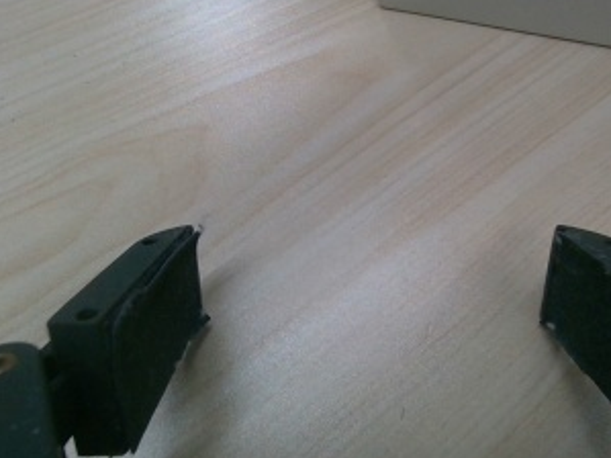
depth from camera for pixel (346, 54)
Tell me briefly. Pixel (346, 54) has a depth from the camera of 148 millimetres.
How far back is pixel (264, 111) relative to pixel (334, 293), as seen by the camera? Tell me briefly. The range offset of pixel (264, 111) beyond pixel (334, 293) is 27 millimetres.
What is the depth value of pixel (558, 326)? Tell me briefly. Pixel (558, 326) has a depth from the camera of 96 millimetres.
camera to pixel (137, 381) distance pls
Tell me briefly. Pixel (137, 381) lies at roughly 68 millimetres from the camera.
